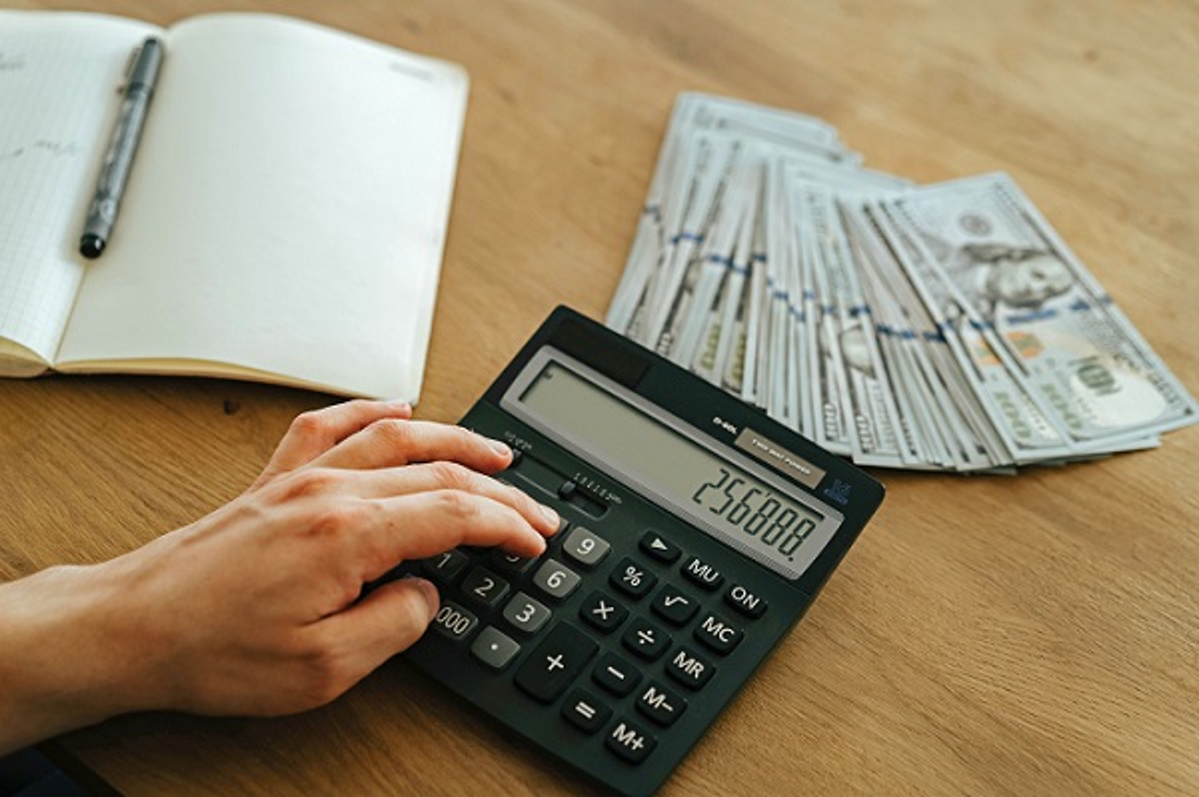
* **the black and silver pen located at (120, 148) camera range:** 87.4 cm
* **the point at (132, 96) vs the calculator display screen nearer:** the calculator display screen
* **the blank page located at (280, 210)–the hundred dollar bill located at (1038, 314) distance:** 33.7 cm
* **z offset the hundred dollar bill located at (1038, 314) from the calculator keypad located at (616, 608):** 16.0 cm
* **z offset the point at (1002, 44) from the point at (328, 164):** 15.3 cm
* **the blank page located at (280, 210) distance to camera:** 86.2 cm
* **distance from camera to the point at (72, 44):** 92.6 cm
